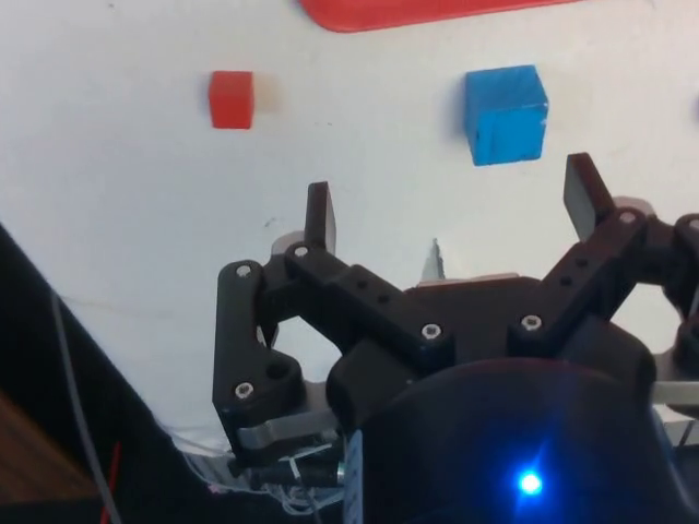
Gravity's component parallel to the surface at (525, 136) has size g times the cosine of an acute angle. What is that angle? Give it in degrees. 88
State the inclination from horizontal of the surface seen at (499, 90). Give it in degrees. 89
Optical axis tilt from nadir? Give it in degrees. 48
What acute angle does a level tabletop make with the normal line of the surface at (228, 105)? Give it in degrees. 89
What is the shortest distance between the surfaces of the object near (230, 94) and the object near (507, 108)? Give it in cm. 15
